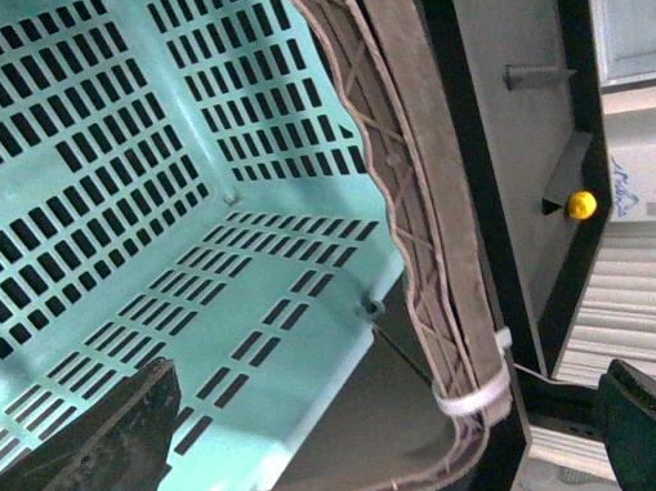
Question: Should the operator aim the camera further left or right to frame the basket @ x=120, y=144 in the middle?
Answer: left

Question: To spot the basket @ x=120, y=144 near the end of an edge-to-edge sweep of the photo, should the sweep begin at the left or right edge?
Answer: right

